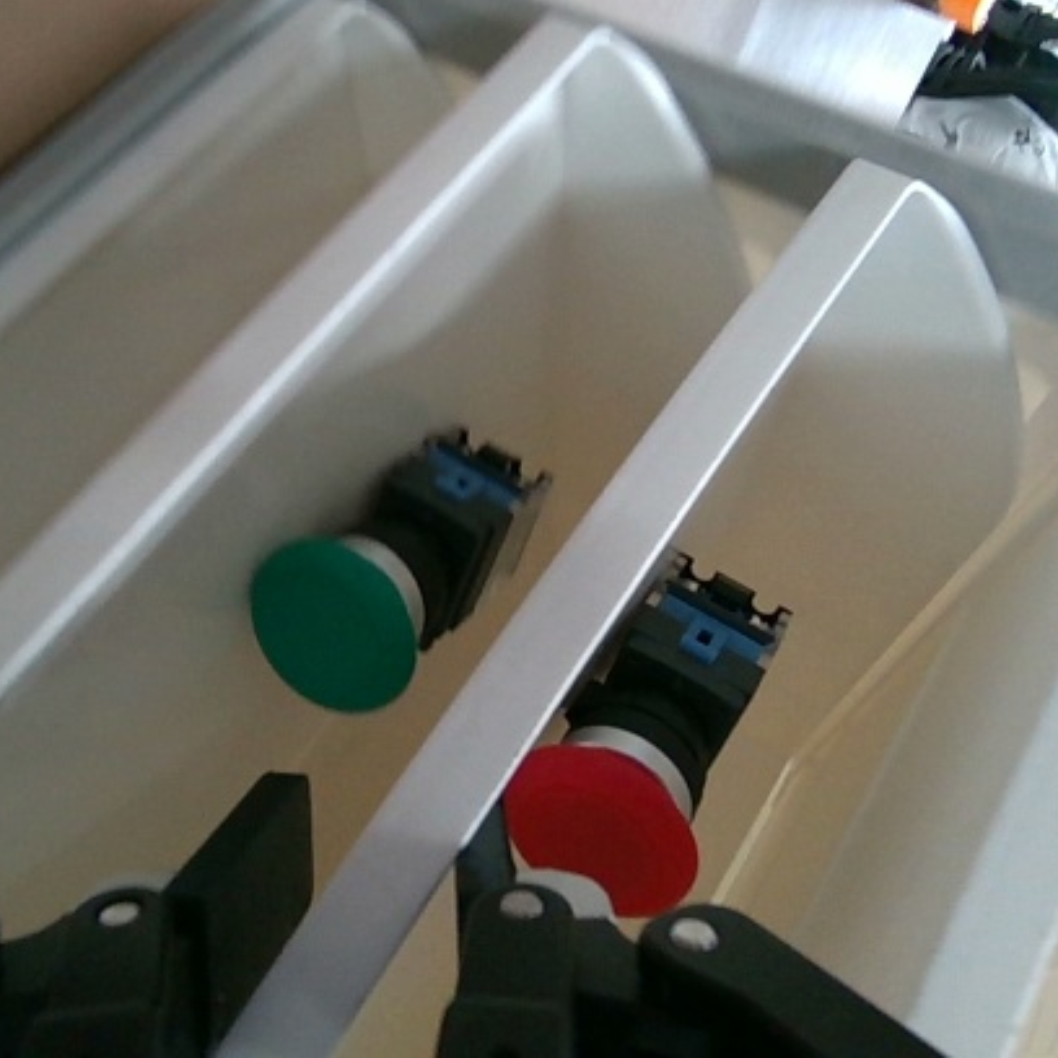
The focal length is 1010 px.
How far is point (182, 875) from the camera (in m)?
0.128
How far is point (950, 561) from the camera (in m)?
0.250
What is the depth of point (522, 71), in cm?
19.4
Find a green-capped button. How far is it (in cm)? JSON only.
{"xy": [333, 618], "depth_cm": 19.9}
